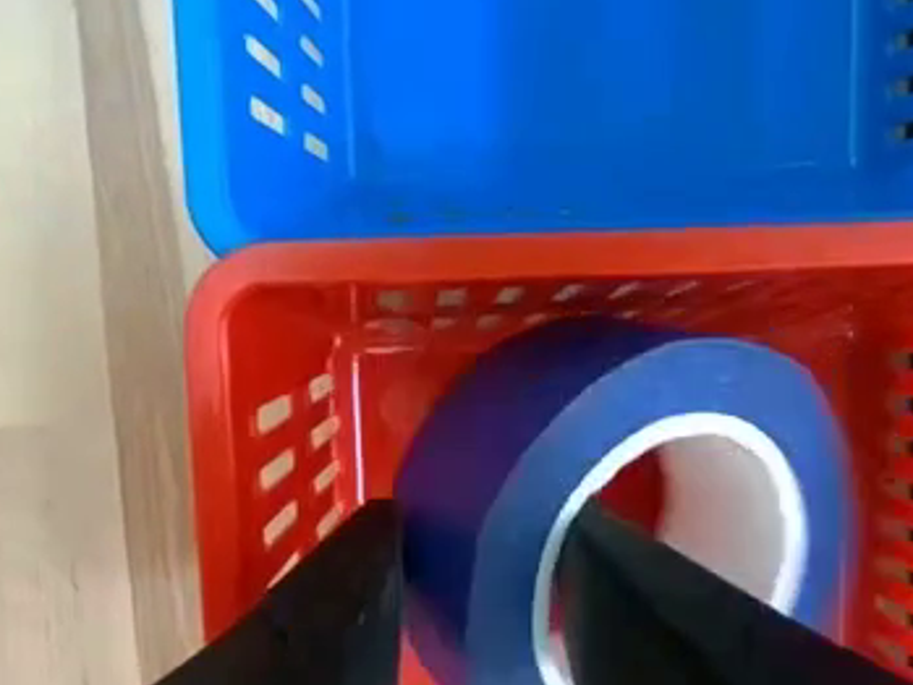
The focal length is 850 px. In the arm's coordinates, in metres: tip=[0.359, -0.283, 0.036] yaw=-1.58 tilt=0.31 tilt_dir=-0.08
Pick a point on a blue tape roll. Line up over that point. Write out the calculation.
Blue tape roll: pixel (519, 521)
Spot straight below the gripper: (492, 530)
Offset right in the image ~ 0.002 m
Offset up in the image ~ 0.005 m
Image right, in the arm's axes = (cos(yaw), sin(yaw)) = (cos(-1.58), sin(-1.58)) = (-0.009, -1.000)
Image up, in the arm's axes = (-sin(yaw), cos(yaw)) = (1.000, -0.009)
Move = offset right * image right + offset up * image up = 0.002 * (-0.009, -1.000) + 0.005 * (1.000, -0.009) = (0.005, -0.002) m
Goal = tip + move = (0.359, -0.283) + (0.005, -0.002) = (0.364, -0.285) m
Length of the move = sqrt(0.005**2 + (-0.002)**2) = 0.005 m
Lined up to begin with (within 0.02 m)? 0.005 < 0.02, so yes
